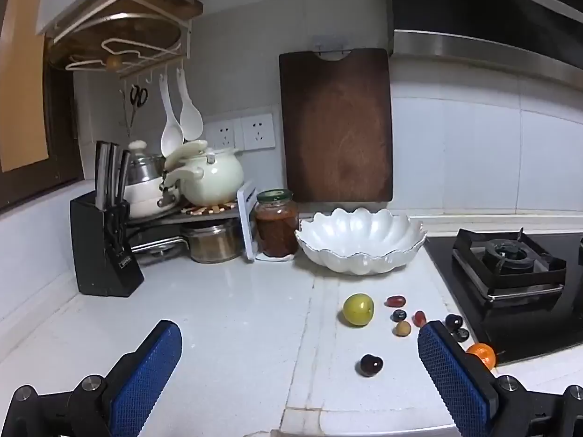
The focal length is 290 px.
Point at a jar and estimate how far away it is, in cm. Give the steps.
Position in the image: (275, 212)
Opposite edges: (256, 223), (298, 223)
Size in pixels = 298 − 256 = 42 px
Physical size ≈ 9.4 cm
Distance from the camera = focal length × physical size ÷ size in pixels = 290 × 9.4 ÷ 42 = 64.9 cm
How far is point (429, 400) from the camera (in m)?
0.270
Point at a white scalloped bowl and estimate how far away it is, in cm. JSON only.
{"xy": [361, 242], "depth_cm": 69.1}
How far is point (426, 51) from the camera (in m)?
0.493
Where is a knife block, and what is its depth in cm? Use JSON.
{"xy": [106, 268], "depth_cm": 50.5}
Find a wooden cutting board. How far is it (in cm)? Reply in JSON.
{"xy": [335, 103], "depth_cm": 62.9}
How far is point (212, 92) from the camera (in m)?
0.678
